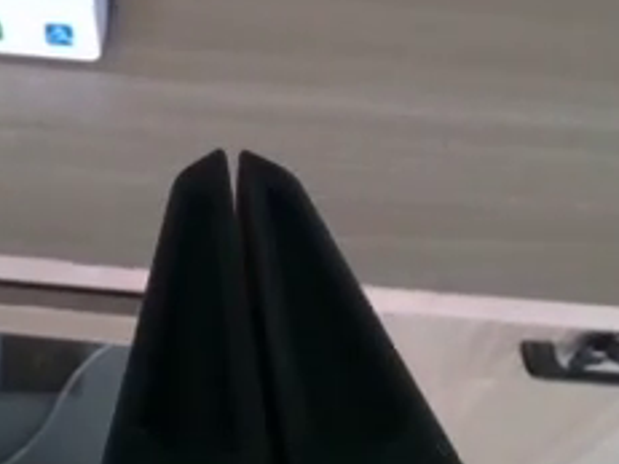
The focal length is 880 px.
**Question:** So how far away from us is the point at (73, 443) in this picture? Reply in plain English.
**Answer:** The camera is separated from the point at (73, 443) by 105.0 centimeters.

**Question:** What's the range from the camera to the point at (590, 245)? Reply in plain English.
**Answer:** The camera sees the point at (590, 245) at a depth of 48.1 centimeters.

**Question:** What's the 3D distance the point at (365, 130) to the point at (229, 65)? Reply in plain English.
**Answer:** Measured in 3D, the distance from the point at (365, 130) to the point at (229, 65) is 8.9 centimeters.

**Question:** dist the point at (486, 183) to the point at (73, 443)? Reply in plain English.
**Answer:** The Euclidean distance from the point at (486, 183) to the point at (73, 443) measures 73.5 centimeters.

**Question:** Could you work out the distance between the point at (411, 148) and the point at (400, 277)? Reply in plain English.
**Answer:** The vector from the point at (411, 148) to the point at (400, 277) has a length of 8.2 centimeters.

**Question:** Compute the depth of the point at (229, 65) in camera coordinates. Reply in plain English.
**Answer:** The distance from the camera to the point at (229, 65) is 51.6 centimeters.

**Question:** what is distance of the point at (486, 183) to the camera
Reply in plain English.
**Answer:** The distance from the camera to the point at (486, 183) is 49.4 centimeters.

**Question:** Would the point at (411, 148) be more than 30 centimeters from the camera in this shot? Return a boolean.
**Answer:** true

